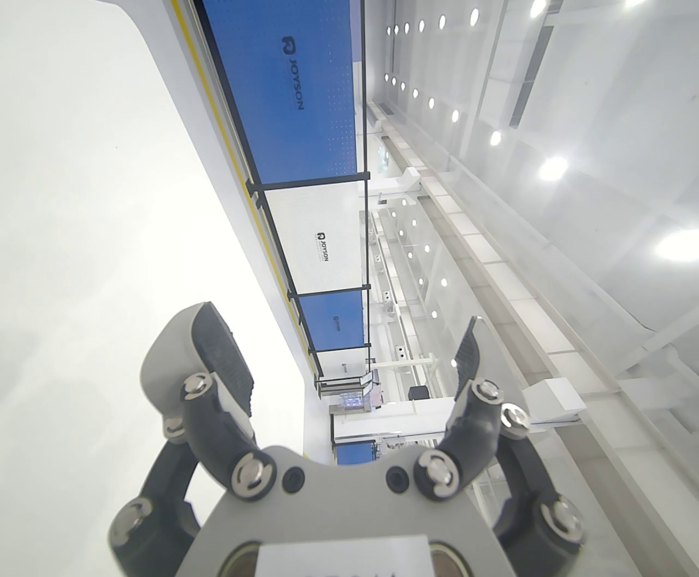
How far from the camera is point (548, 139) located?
2.813 metres

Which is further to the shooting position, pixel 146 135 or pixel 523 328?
pixel 523 328

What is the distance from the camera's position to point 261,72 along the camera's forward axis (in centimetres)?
168.2

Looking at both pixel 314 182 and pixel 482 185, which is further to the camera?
pixel 482 185

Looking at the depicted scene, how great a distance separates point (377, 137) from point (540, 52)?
4.347 metres

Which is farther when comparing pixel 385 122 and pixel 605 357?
pixel 385 122

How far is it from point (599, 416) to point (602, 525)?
1.129 m

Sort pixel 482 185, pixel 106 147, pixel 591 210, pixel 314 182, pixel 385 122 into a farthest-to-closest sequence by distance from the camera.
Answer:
pixel 385 122, pixel 482 185, pixel 591 210, pixel 314 182, pixel 106 147

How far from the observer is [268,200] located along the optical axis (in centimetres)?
227.2

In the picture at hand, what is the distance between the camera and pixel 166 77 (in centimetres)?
124.5

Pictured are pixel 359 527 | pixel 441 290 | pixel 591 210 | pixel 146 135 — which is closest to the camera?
pixel 359 527

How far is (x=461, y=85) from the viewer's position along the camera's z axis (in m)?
4.089

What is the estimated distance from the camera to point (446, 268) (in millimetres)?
4706

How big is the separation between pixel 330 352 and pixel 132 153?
359.9cm

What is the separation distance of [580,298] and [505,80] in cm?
301.8

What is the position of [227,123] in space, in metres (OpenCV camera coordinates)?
(-0.854, -1.348, 1.879)

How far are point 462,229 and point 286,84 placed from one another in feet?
11.675

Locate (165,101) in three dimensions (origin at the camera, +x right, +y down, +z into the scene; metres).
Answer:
(-0.239, -0.273, 0.332)

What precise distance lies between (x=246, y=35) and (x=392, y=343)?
15.886ft

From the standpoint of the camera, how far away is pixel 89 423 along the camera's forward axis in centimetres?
19.7

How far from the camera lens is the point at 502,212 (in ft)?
12.240

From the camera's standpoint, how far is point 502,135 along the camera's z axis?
11.419 ft

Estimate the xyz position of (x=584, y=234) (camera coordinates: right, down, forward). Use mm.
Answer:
(2579, -719, 2589)
